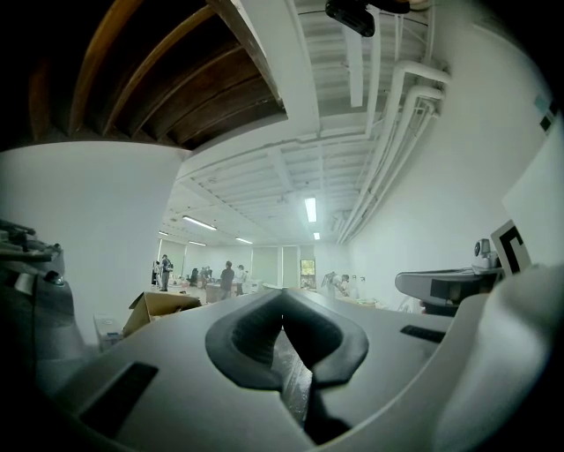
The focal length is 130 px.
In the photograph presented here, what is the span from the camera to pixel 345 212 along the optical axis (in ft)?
11.331

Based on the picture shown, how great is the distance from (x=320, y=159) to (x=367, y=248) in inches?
112.93

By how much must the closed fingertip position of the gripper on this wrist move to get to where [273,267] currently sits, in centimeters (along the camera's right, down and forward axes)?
(-26.3, 166.3, 498.0)

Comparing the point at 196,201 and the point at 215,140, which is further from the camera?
the point at 196,201

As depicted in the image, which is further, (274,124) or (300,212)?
(300,212)

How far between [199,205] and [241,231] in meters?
1.976

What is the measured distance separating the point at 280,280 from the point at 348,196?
12.594 ft

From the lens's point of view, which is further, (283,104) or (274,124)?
(274,124)

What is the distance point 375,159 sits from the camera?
1.257 meters

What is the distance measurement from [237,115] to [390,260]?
3134 mm

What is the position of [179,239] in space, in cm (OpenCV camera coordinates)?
(-370.6, 59.8, 420.9)

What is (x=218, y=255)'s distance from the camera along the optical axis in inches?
191.84

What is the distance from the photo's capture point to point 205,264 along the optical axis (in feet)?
15.507

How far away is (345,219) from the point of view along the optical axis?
3378mm

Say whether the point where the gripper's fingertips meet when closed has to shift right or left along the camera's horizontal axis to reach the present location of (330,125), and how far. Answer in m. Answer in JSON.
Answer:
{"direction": "right", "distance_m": 0.482}

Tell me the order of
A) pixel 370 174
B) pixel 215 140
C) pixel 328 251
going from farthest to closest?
pixel 328 251
pixel 370 174
pixel 215 140

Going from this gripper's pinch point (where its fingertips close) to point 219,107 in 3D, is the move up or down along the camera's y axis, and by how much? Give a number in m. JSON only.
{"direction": "up", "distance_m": 1.083}

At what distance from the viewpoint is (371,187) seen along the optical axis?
6.156 ft

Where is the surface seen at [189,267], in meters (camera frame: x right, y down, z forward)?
(-3.632, 1.742, 4.580)

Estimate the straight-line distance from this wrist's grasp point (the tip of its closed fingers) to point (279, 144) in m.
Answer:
1.478

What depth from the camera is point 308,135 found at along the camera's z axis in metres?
1.189

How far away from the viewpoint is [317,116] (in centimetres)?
98.9

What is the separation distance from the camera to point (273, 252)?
531.6 cm

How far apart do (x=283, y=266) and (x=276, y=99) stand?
513.9 centimetres

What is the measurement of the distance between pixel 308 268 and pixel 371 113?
16.312 feet

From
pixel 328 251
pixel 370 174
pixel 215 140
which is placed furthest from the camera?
pixel 328 251

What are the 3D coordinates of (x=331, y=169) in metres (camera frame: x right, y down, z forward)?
(0.831, -0.876, 1.978)
